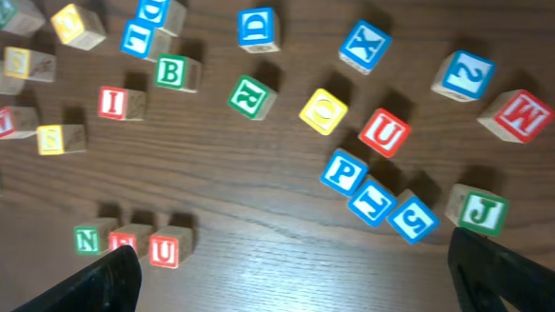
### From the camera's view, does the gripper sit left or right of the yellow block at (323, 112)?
left

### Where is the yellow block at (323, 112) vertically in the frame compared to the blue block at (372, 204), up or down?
up

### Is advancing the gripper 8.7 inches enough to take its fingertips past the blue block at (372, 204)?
yes

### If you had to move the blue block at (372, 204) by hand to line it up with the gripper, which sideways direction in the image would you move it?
left

